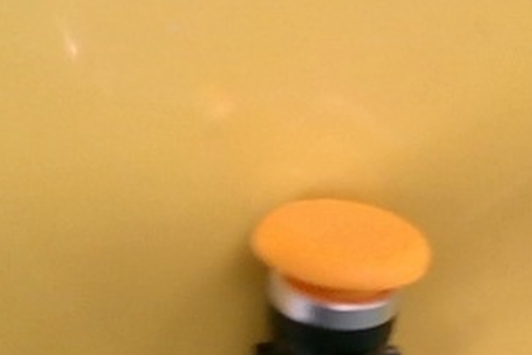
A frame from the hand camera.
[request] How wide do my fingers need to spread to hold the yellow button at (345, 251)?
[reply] 3.9 centimeters
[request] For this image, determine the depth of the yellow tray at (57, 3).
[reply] Approximately 16.7 centimeters.
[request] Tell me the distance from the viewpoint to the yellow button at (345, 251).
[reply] Depth: 17.1 centimeters.
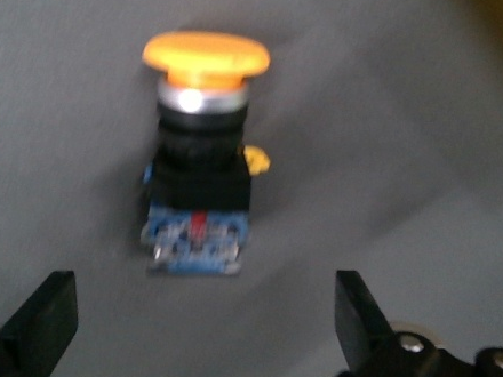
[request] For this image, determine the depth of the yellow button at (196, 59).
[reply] Approximately 13.0 centimeters.
